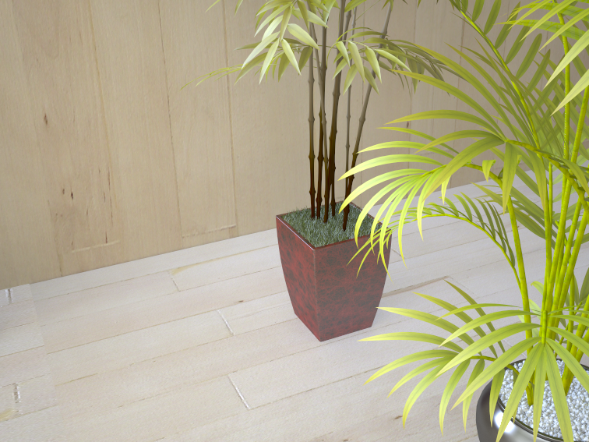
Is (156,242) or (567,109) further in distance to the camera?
(156,242)

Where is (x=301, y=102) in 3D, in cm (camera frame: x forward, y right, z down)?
(207, 2, -36)

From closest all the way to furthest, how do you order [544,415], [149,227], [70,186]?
[544,415], [70,186], [149,227]

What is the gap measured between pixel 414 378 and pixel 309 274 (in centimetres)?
32

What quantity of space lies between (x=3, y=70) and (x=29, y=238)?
0.46 metres

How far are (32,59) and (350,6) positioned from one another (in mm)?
813

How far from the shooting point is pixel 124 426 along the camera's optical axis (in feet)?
4.56

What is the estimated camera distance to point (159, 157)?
1.94m

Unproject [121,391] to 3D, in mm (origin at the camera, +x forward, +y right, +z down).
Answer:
(1487, -373, 368)

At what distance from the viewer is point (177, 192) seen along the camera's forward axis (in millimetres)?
2006

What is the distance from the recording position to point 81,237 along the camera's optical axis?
1.93 m

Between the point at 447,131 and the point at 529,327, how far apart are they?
154 centimetres

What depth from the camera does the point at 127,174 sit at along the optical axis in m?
1.92

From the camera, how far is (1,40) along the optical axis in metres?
1.64

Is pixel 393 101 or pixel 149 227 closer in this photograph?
pixel 149 227

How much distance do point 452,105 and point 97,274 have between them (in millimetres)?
1276

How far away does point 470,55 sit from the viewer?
2287mm

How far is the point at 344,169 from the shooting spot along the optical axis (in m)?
2.24

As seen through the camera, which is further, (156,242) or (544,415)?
(156,242)

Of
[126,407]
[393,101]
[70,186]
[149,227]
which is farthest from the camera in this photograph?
[393,101]

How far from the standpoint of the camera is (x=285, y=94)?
6.70 ft

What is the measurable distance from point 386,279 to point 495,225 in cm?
49

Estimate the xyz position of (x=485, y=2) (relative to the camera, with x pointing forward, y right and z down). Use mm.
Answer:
(2233, 617, -705)
